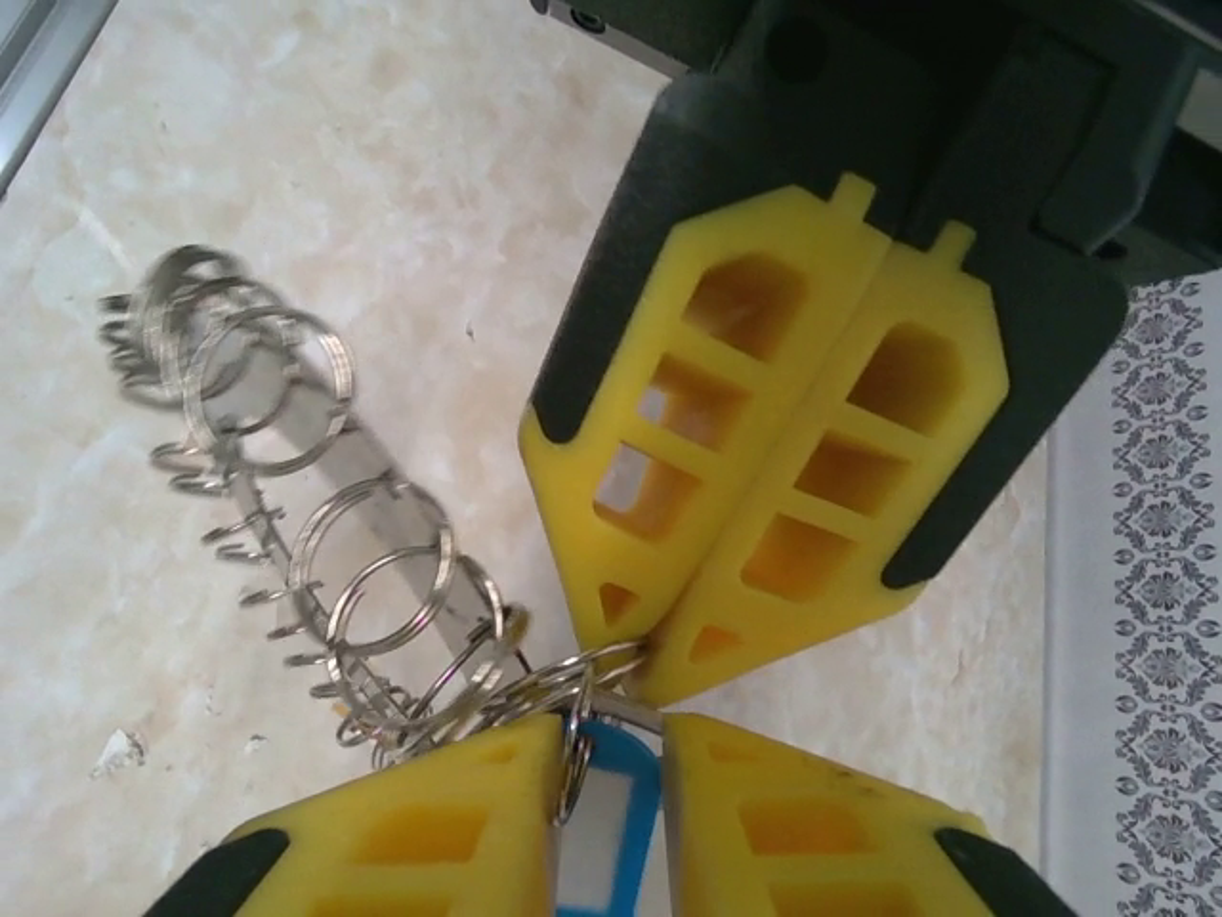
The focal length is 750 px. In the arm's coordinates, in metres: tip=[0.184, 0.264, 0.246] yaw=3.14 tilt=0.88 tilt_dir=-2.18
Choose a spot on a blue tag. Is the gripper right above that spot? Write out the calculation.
Blue tag: at (625, 810)
Where the gripper would land: (610, 749)
Gap right in the picture ~ 0.004 m
Gap up in the picture ~ -0.008 m
Picture right, in the arm's axes = (cos(yaw), sin(yaw)) = (cos(3.14), sin(3.14)) = (-1.000, 0.002)
Picture up, in the arm's axes = (-sin(yaw), cos(yaw)) = (-0.002, -1.000)
Move = gap right * picture right + gap up * picture up = 0.004 * (-1.000, 0.002) + (-0.008) * (-0.002, -1.000) = (-0.004, 0.008) m
Goal = tip + move = (0.184, 0.264) + (-0.004, 0.008) = (0.180, 0.272) m
Distance to move = sqrt((-0.004)**2 + 0.008**2) = 0.009 m
Lined up (within 0.02 m)? 0.009 < 0.02, so yes
